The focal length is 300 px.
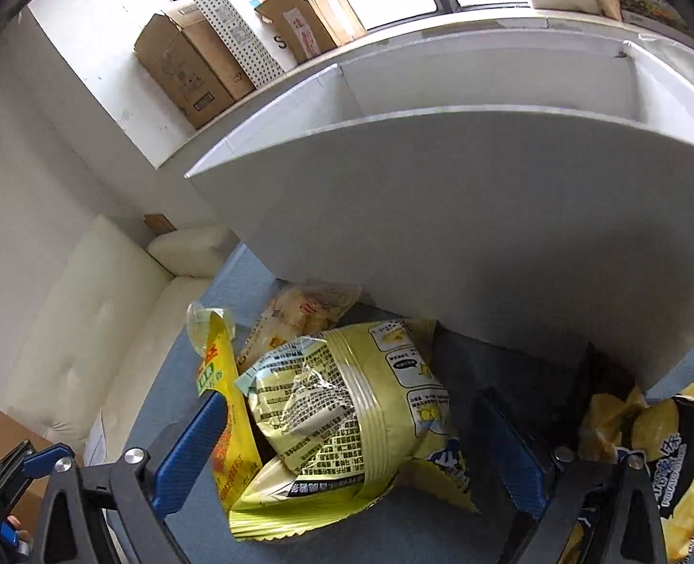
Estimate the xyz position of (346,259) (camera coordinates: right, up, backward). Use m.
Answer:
(0.000, 0.012, -0.152)

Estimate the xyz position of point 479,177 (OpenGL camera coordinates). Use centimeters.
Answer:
(3.4, 2.8, -6.8)

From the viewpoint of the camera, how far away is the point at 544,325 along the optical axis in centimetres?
9.9

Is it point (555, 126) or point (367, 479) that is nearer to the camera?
point (555, 126)

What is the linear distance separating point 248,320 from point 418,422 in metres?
0.193

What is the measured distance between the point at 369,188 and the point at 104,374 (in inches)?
49.89

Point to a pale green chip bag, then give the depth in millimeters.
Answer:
(346, 407), 87 millimeters

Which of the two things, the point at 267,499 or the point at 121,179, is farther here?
the point at 121,179

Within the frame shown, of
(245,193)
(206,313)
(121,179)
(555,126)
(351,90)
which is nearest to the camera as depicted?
(555,126)

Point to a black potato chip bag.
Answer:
(677, 450)

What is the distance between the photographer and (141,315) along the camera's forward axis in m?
1.001

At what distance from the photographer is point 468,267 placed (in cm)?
10.1

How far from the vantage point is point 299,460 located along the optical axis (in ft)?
0.269

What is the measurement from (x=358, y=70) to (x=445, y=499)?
13.89 inches

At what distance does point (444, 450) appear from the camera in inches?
3.35

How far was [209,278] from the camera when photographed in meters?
0.922

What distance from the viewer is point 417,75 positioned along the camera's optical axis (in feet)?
0.726

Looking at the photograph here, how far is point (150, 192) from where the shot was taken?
32.29 inches

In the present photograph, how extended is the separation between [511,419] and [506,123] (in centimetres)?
8.3
